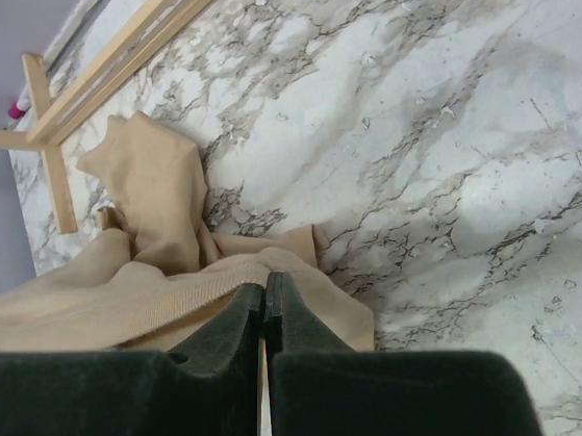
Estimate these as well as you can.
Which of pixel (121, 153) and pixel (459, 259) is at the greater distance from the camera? pixel (121, 153)
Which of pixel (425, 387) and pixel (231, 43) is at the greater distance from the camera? pixel (231, 43)
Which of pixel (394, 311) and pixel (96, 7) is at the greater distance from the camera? pixel (96, 7)
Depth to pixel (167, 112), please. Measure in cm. 44.3
